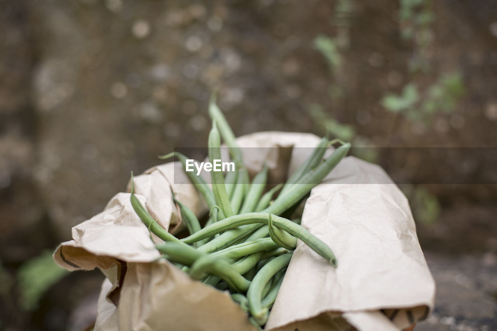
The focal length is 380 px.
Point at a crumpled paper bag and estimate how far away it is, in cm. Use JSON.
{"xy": [307, 283], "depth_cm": 24.2}
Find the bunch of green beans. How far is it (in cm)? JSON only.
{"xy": [244, 224], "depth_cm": 28.5}
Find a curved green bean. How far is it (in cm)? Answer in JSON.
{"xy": [264, 220], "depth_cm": 27.3}
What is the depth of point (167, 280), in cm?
22.4
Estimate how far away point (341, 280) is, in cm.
22.9
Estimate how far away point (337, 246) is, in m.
0.25
